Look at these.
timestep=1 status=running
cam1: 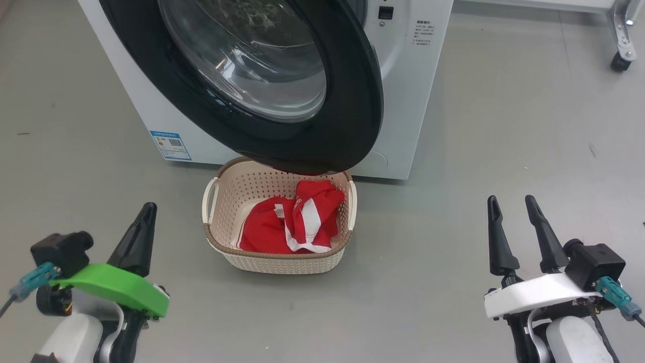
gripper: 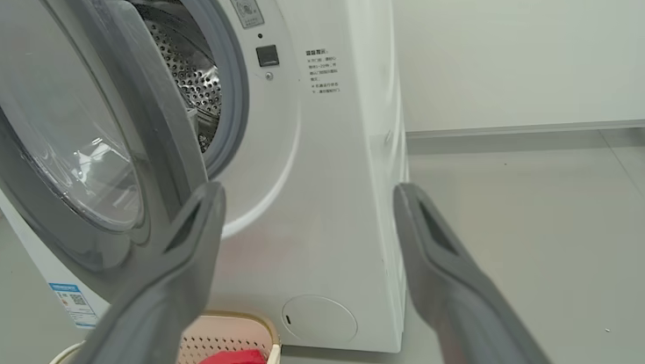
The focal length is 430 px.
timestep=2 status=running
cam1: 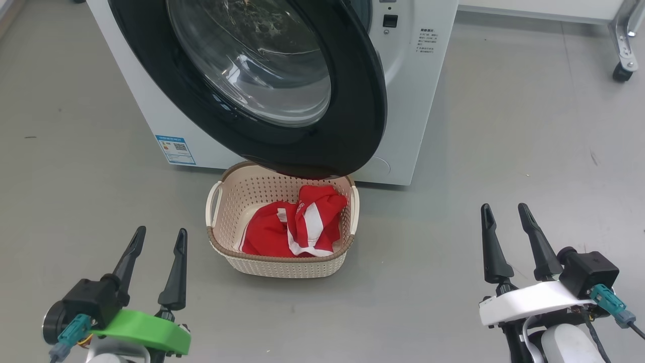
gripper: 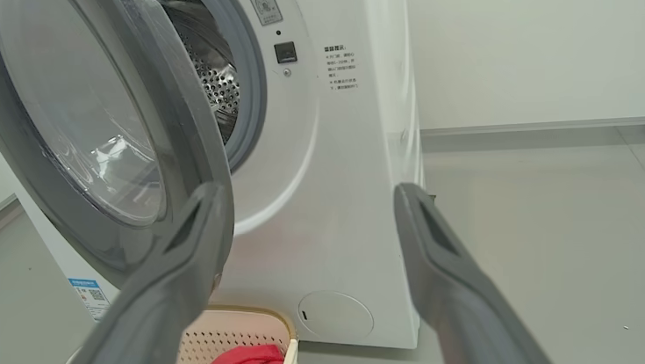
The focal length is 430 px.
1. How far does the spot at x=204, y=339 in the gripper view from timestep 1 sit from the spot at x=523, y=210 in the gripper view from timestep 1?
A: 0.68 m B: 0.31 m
A
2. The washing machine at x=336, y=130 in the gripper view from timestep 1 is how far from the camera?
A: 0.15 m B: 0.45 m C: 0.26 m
B
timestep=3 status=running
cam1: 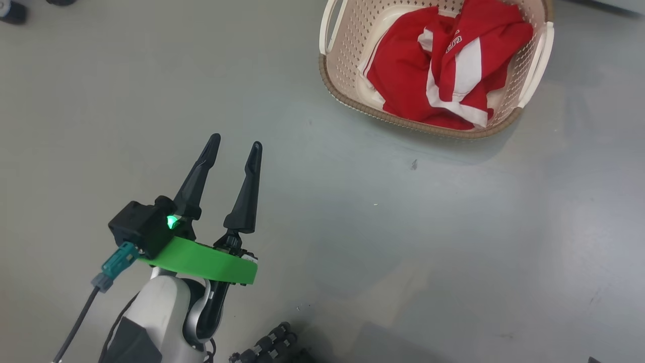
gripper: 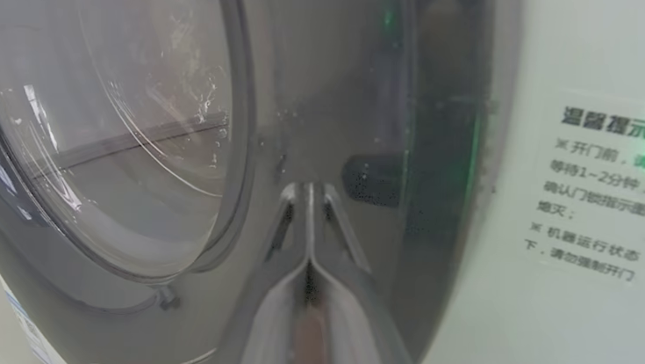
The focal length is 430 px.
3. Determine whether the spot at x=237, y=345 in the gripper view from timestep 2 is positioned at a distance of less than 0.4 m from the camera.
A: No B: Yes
A
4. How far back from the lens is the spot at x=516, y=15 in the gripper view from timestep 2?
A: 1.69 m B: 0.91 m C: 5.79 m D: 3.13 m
B
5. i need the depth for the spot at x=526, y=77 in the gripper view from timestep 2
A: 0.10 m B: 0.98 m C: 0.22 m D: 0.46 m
B
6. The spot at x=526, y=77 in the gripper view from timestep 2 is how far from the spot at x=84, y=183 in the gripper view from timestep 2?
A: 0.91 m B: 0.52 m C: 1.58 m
A
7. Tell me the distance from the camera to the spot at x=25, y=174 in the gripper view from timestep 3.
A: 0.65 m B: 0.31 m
B
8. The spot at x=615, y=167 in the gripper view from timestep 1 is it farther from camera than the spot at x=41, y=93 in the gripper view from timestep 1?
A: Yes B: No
A
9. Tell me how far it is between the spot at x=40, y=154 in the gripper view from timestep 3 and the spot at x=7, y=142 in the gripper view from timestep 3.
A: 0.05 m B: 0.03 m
B
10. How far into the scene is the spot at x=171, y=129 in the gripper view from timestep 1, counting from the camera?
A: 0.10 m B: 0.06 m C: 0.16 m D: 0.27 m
D
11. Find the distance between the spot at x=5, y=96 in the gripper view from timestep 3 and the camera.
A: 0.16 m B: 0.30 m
B
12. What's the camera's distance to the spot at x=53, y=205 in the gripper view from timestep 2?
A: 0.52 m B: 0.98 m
A
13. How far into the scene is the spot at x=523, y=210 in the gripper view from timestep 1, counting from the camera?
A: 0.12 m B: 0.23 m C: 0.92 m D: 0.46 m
C
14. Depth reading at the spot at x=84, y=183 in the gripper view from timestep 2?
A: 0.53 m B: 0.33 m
A
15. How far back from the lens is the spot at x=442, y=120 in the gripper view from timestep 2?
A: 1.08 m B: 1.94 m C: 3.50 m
A
